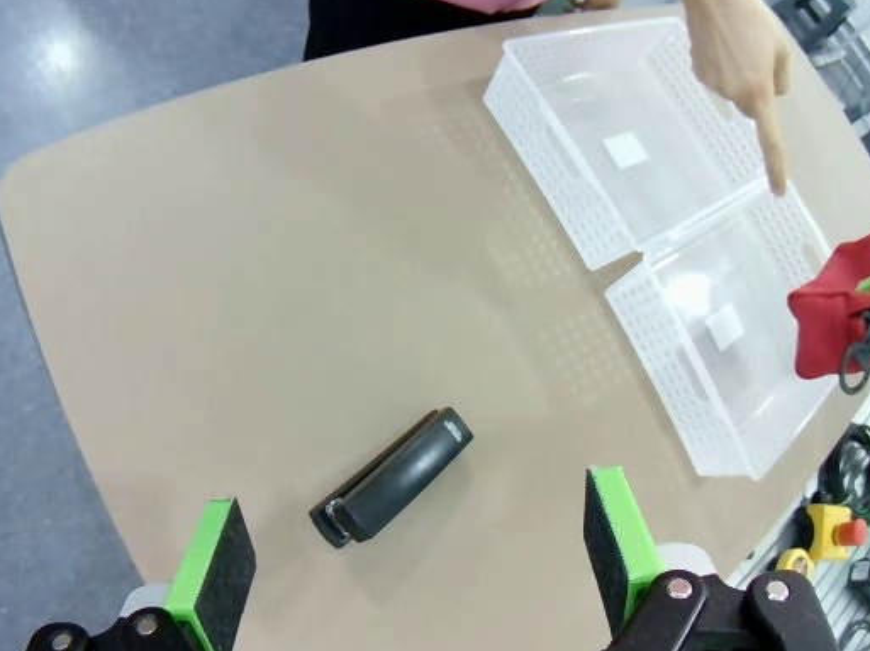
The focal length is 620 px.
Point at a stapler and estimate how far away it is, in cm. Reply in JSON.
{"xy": [392, 477], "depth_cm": 37.8}
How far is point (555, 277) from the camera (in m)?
0.515
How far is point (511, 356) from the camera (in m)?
0.480
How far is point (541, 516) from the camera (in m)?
0.447
